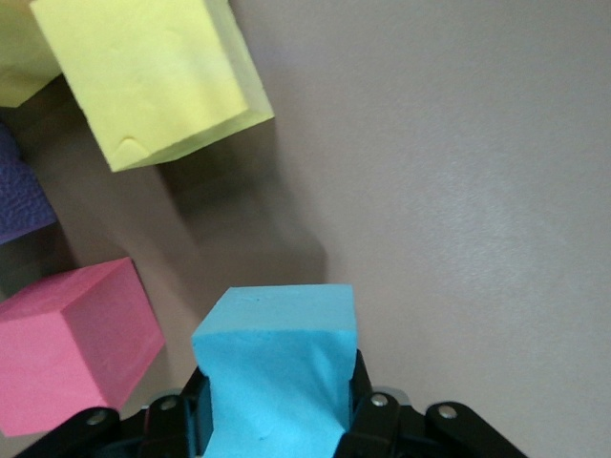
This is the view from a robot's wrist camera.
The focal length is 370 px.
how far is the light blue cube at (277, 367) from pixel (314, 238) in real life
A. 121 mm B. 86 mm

B

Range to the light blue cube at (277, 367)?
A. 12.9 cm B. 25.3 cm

A

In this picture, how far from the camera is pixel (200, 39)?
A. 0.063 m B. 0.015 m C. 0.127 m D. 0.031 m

C

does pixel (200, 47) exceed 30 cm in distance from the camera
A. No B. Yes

A

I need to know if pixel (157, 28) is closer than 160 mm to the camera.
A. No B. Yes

B

